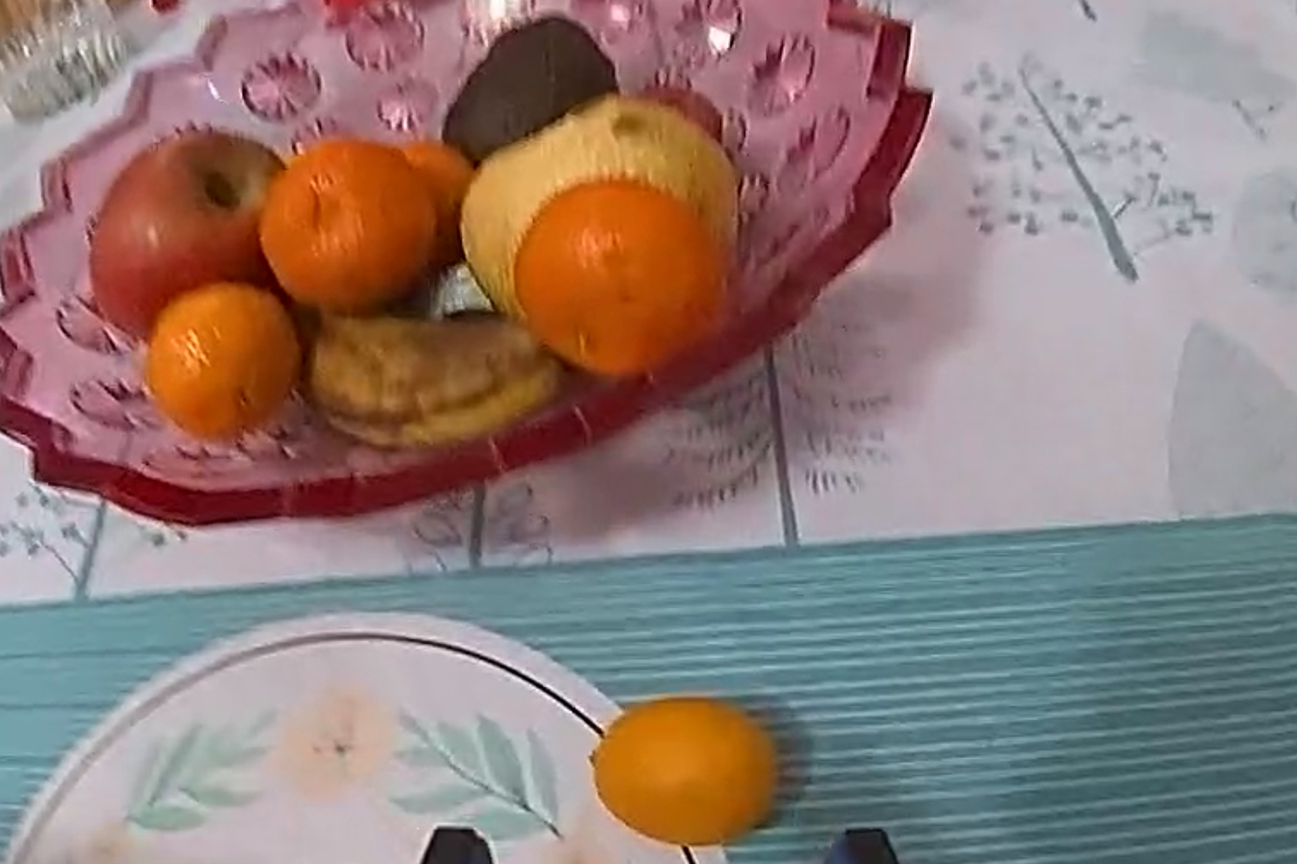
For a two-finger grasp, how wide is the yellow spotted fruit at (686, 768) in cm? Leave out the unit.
3.7

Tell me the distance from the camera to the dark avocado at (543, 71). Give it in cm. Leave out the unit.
29.2

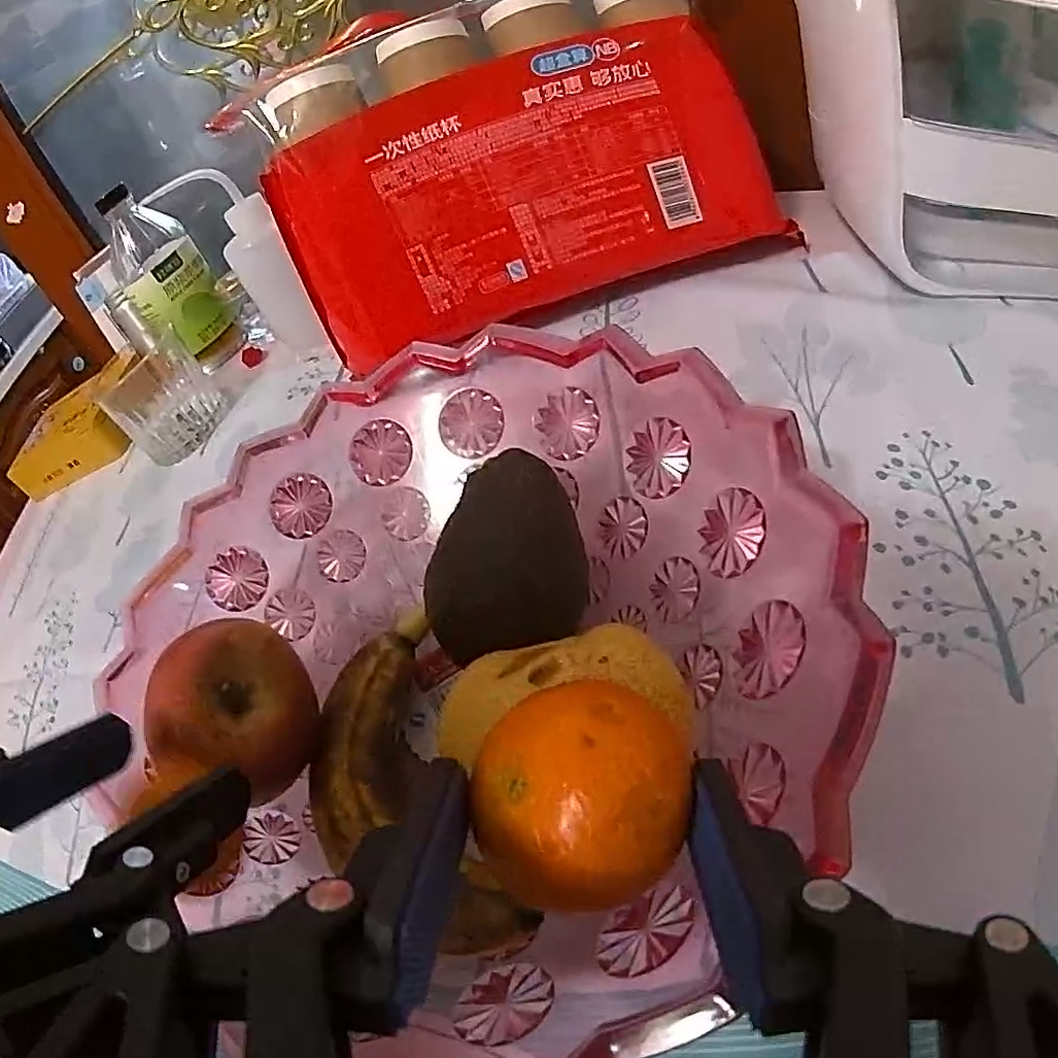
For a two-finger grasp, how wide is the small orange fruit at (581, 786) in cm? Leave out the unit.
4.0

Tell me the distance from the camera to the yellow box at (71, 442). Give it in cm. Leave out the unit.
41.9

